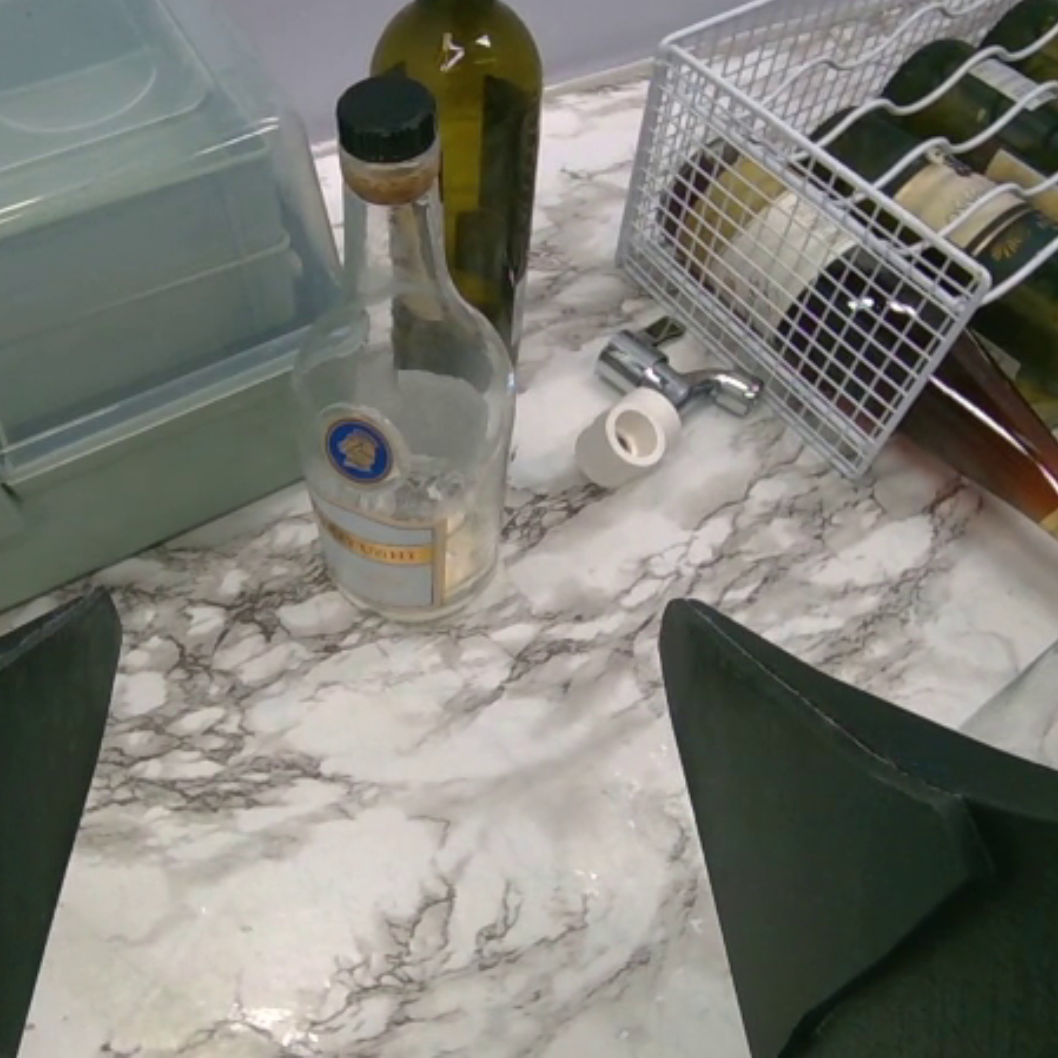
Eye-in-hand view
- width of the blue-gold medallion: 2.8 centimeters.
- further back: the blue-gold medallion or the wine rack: The wine rack.
